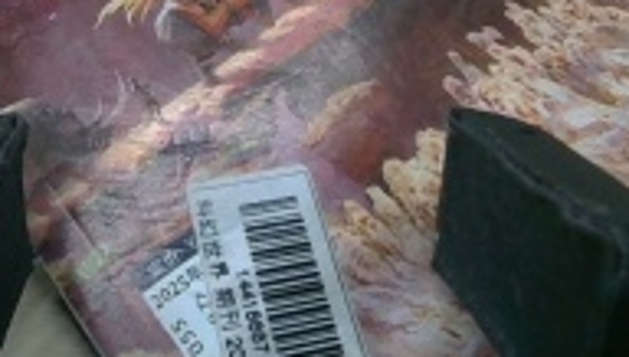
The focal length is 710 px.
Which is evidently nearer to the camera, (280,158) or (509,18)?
(280,158)

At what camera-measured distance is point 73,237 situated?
0.303ft

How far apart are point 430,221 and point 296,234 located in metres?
0.02

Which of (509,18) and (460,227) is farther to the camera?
(509,18)

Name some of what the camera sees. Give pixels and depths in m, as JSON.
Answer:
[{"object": "white barcode sticker", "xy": [286, 309], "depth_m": 0.094}]

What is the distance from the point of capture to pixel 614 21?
128 mm

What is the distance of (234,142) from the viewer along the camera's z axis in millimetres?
102

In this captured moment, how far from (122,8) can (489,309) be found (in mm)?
70

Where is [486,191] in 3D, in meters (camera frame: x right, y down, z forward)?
(0.020, 0.001, 0.089)

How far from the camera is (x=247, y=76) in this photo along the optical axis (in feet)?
0.36

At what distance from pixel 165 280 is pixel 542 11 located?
0.257 feet

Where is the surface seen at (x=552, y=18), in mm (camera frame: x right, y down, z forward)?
(39, -27, 126)

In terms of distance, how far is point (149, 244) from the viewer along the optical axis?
94 millimetres

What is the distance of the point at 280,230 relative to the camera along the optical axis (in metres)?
0.10

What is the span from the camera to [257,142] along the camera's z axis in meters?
0.10

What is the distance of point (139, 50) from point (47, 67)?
1.5cm

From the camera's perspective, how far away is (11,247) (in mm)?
81
